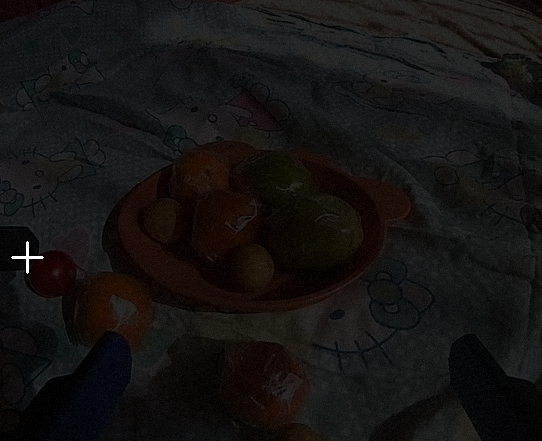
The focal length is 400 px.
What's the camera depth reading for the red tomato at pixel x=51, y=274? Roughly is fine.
About 20 centimeters.
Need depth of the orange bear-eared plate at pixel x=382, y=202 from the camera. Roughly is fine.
About 22 centimeters.
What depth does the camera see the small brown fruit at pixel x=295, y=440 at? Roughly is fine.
About 14 centimeters.
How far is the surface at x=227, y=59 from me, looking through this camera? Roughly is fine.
About 38 centimeters.
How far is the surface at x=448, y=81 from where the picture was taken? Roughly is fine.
About 39 centimeters.
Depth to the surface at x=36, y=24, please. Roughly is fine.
About 37 centimeters.
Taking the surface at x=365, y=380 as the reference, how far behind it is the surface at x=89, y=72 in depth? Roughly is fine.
About 21 centimeters.
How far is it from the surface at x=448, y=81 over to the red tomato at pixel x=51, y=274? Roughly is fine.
About 41 centimeters.
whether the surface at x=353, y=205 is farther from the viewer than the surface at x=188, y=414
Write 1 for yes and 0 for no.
1
